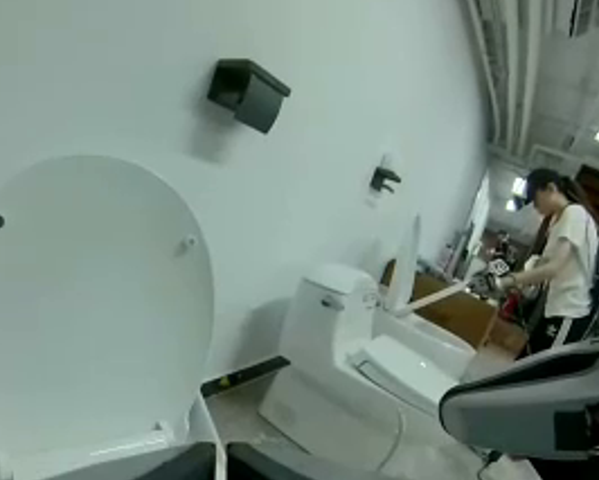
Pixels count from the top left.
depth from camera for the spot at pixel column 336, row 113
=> approximately 126.6 cm
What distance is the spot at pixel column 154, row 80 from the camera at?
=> approximately 63.7 cm
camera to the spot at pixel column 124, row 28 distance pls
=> approximately 54.6 cm
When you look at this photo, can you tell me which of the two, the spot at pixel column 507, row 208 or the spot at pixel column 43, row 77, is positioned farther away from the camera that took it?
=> the spot at pixel column 507, row 208
